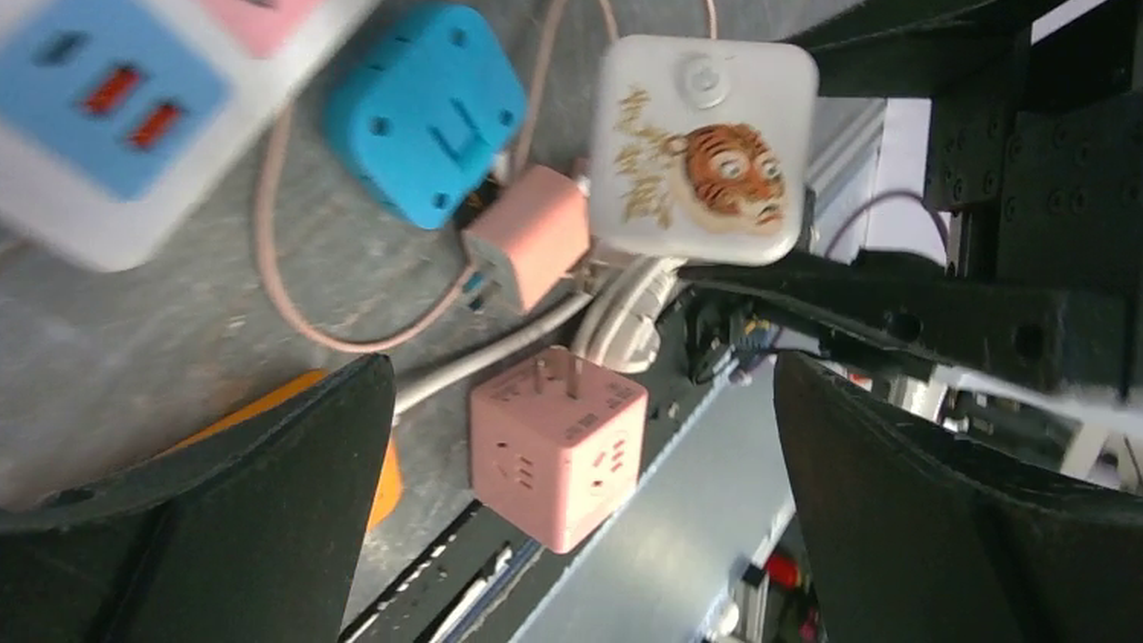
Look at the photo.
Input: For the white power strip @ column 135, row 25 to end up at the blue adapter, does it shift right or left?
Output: Right.
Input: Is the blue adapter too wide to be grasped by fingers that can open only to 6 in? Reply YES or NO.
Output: NO.
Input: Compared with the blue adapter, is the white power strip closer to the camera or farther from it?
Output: Closer.
